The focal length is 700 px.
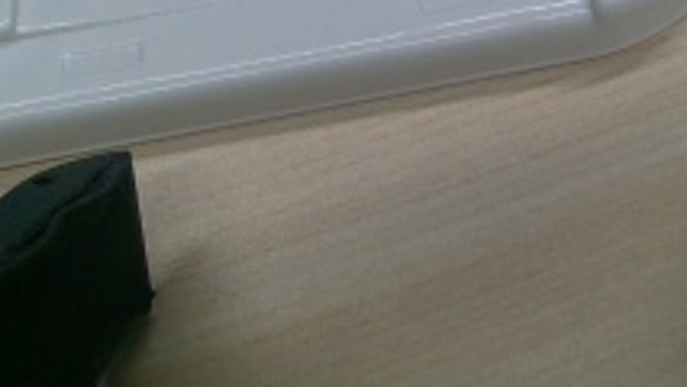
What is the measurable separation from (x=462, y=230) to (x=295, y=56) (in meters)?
0.035

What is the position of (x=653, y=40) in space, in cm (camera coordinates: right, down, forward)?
(5.1, -2.5, 11.0)

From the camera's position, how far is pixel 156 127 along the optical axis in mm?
109

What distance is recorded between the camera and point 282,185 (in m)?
0.107

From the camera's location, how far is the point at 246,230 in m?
0.105

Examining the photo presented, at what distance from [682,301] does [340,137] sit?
0.055 meters

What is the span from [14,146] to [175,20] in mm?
30

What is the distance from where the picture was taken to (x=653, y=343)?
93 mm

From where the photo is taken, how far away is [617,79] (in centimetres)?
10.8

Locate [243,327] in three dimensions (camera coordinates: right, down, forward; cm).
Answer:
(-1.3, 1.8, 10.0)

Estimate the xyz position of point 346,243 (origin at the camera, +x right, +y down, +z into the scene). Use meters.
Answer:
(0.001, 0.007, 0.103)

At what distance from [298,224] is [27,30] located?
0.051 m

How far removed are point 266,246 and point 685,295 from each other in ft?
0.196

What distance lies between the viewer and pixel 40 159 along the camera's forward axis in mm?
111

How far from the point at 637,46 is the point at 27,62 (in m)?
0.095

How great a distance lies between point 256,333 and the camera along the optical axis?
99mm

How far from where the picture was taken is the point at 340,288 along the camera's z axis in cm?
10.0

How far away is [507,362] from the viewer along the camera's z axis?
9.4cm
